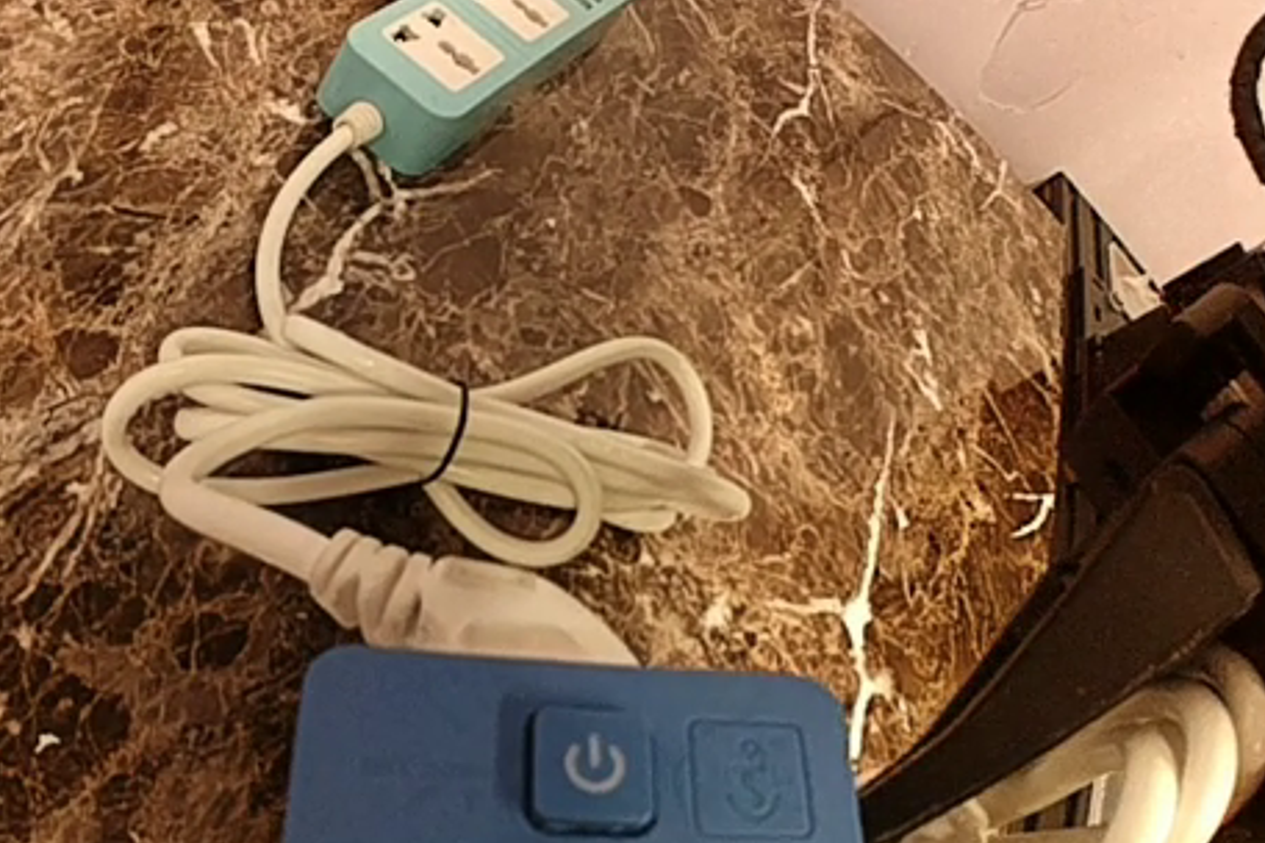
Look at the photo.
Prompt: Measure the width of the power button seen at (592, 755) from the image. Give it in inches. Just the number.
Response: 0.5

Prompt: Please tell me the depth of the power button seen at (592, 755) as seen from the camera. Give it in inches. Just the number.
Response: 3.6

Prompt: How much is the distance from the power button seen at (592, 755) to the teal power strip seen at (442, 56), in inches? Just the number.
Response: 10.3

